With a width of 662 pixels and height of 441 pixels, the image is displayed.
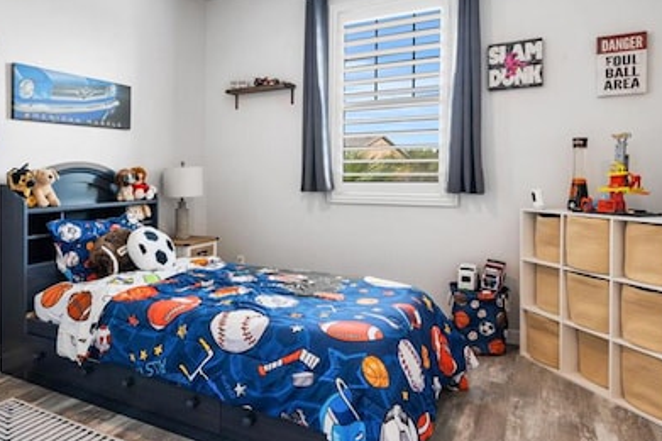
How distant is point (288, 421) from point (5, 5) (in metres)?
2.94

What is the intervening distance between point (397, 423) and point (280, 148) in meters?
3.08

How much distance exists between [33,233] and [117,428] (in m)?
1.37

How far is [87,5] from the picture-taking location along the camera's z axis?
347 cm

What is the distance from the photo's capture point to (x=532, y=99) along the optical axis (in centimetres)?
385

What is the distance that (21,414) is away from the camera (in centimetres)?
247

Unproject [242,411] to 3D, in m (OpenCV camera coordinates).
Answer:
(-0.39, 0.82, 2.22)

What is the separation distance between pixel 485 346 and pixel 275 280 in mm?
1610

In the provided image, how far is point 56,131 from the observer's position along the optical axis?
328 cm

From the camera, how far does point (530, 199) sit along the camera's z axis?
3.90 meters

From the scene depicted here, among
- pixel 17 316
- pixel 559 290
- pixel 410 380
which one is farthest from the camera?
pixel 559 290

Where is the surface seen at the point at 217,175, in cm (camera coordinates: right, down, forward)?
(-112, -44, 489)

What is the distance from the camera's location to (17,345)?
113 inches

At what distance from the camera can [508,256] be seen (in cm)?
400

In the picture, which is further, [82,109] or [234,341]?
[82,109]

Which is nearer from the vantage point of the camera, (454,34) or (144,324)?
(144,324)

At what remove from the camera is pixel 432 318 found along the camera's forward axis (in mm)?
2822

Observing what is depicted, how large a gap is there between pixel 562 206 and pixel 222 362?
266 centimetres

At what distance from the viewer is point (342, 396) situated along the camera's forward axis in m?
2.00

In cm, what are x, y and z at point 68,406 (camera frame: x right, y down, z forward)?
(-141, 100, 261)

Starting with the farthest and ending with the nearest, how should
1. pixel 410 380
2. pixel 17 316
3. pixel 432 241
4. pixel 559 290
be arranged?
1. pixel 432 241
2. pixel 559 290
3. pixel 17 316
4. pixel 410 380

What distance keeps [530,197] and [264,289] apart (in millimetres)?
2108

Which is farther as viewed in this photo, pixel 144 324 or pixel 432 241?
pixel 432 241
